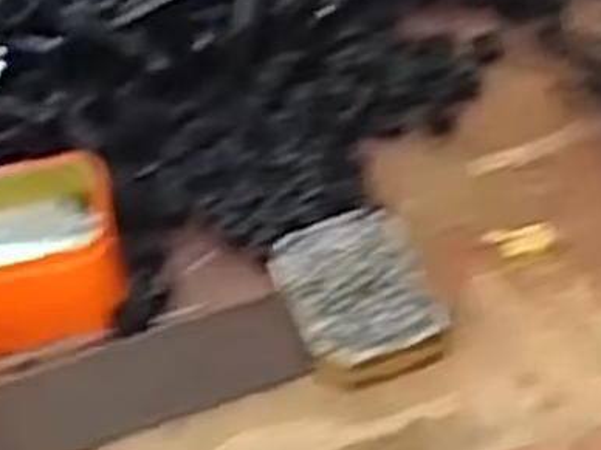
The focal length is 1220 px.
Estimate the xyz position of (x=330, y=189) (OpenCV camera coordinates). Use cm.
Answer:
(1.5, -1.7, 58.8)

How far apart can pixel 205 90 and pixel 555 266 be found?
8.28 inches

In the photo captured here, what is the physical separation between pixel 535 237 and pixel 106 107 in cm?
22.7

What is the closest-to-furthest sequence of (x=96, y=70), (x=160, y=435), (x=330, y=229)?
(x=160, y=435) < (x=330, y=229) < (x=96, y=70)

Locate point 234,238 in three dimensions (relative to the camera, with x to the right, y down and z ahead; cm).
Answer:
(-3.1, 0.7, 57.8)

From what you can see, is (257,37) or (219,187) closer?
(219,187)

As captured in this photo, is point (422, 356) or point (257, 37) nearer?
point (422, 356)

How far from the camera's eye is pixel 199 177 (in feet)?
1.99

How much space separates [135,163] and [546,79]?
223mm

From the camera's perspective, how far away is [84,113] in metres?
0.62

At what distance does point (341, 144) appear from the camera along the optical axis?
0.60 metres

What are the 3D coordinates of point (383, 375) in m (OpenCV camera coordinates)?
(0.035, 0.063, 0.505)

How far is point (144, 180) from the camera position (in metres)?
0.60

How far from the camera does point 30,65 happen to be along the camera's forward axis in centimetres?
62.4

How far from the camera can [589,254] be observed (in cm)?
55.2

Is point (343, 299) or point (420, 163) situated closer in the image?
point (343, 299)

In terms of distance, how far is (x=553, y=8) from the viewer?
0.70 metres

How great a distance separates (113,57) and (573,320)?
277 millimetres

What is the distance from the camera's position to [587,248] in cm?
55.5

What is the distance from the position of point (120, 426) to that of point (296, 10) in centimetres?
27.9

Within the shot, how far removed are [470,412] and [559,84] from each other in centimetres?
22.5

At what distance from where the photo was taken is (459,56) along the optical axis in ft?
2.19

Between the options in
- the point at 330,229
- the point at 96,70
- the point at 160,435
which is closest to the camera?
the point at 160,435
